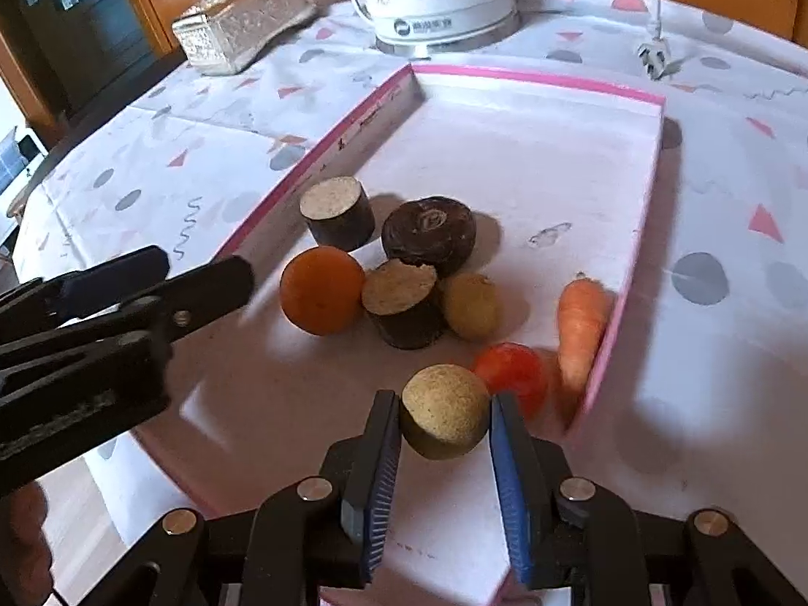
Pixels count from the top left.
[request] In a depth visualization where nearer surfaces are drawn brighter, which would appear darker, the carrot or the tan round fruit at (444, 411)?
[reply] the carrot
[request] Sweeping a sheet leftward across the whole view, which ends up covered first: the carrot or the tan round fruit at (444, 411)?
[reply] the carrot
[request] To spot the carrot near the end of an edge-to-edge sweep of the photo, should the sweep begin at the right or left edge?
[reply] left
